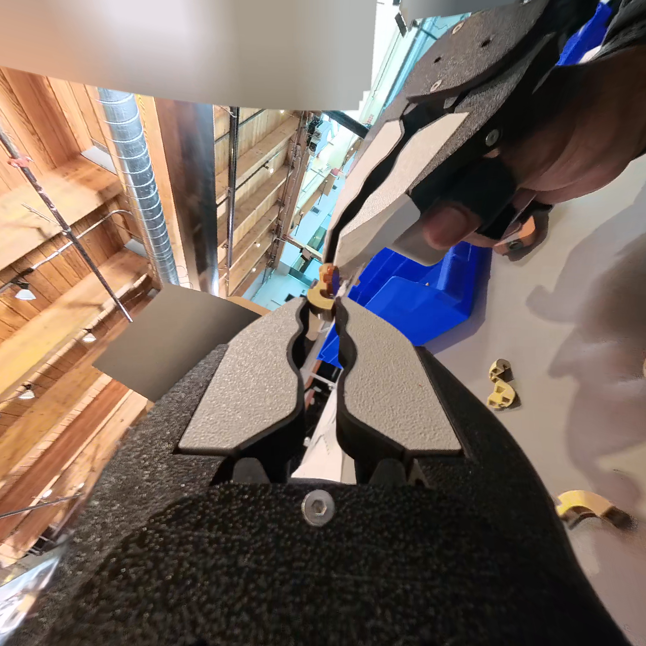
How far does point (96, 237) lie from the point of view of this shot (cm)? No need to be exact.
307 centimeters.
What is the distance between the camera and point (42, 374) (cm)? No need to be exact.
338 centimeters.
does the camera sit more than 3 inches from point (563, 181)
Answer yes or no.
Yes.
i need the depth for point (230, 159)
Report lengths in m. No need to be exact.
4.02 meters.
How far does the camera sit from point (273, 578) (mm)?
41 millimeters.
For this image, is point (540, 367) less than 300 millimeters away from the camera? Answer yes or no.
Yes.
